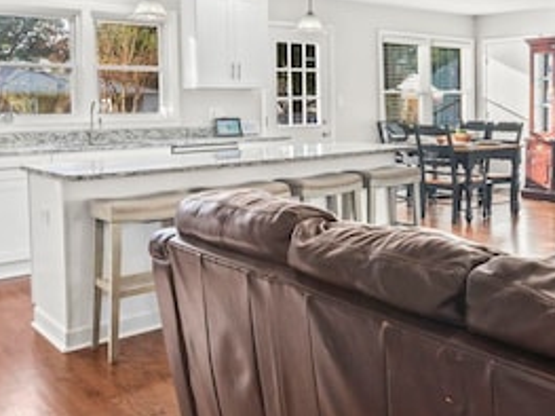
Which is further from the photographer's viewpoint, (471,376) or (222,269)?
(222,269)

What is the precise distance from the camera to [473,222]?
6223 millimetres

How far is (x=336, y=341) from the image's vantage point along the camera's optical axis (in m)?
1.46

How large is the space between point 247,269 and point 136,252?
219 centimetres

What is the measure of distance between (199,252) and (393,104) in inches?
252

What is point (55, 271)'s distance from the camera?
12.3 ft

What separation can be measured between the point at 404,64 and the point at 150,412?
6.16 m

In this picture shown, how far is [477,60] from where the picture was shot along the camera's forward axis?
28.7 feet

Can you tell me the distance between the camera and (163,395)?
3043 mm

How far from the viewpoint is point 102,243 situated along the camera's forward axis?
3.64m

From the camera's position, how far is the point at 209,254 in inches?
77.8

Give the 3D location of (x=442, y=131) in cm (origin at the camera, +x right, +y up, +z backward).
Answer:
(156, 71, -618)

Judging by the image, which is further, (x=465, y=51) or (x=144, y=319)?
(x=465, y=51)

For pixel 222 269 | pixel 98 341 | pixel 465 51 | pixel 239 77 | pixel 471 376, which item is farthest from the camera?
pixel 465 51

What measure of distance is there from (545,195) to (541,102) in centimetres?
116

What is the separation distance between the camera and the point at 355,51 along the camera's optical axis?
7535mm

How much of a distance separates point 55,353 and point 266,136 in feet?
12.1

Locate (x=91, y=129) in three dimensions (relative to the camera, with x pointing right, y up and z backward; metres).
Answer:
(-1.50, 0.68, -6.04)

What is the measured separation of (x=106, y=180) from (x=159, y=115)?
2830 millimetres

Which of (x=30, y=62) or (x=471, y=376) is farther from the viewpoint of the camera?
(x=30, y=62)

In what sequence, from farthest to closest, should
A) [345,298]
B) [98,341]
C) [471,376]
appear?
[98,341] > [345,298] > [471,376]

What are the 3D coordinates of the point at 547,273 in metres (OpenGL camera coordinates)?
(0.47, -0.12, -1.13)

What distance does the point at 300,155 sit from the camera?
4.22 metres
